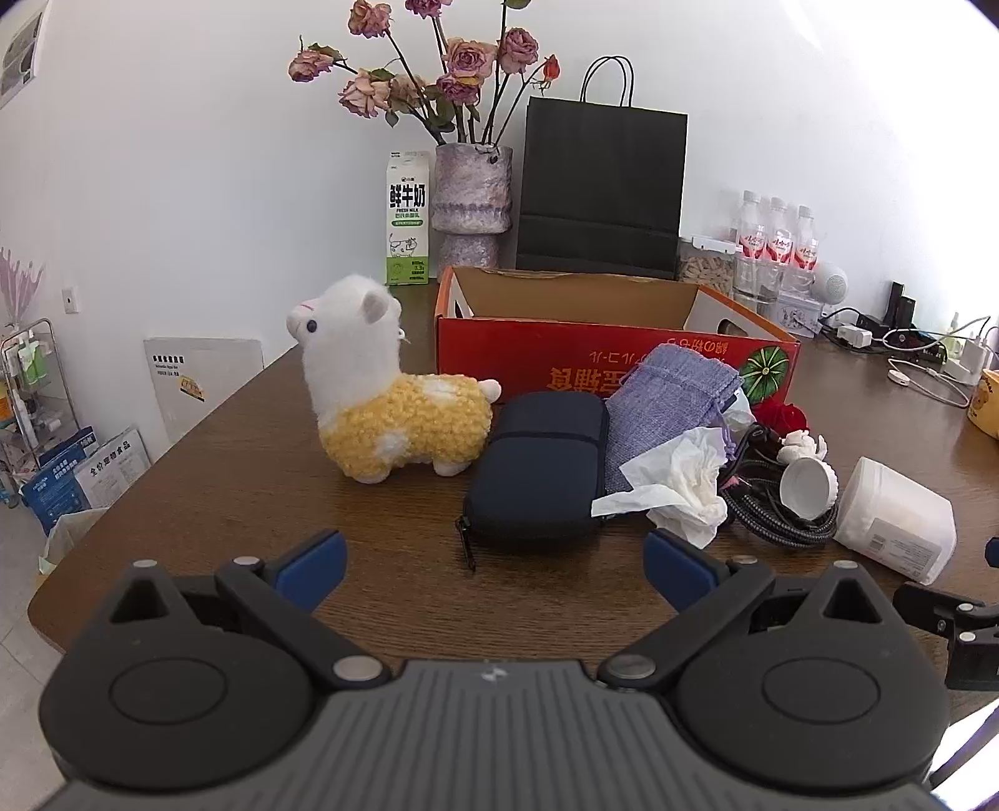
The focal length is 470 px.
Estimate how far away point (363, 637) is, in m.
0.18
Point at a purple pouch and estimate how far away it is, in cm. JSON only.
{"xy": [670, 398], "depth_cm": 28.0}
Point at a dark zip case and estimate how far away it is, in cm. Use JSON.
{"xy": [537, 475], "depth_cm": 24.1}
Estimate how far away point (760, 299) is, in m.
0.63
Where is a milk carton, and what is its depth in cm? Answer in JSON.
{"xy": [407, 219], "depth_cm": 71.3}
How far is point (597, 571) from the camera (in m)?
0.22
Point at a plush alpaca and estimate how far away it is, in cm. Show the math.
Pixel: (389, 405)
Opposite edges: (287, 315), (466, 467)
Size in pixels = √((466 − 287)² + (467 − 315)²) = 235 px
Physical size ≈ 13.7 cm
Depth = focal length × physical size / size in pixels = 470 × 13.7 / 235 = 27.4 cm
